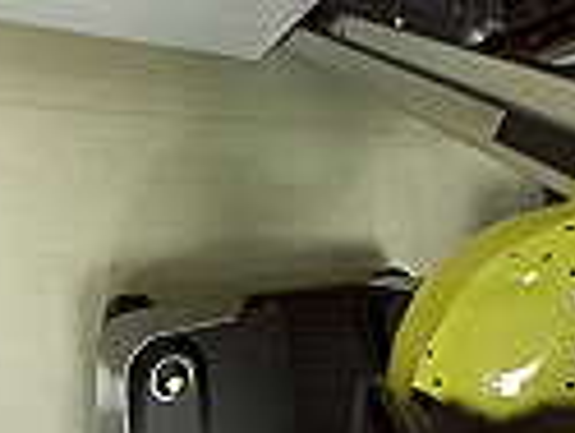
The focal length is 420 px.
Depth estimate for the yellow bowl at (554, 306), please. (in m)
Close to 0.18 m.
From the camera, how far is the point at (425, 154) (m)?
Maybe 1.17 m.
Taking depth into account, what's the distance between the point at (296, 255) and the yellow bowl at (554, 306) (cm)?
Just about 78 cm.
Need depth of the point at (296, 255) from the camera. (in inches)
Its depth is about 38 in.
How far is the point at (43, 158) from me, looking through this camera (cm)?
Roughly 75 cm.
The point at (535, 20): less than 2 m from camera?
Yep
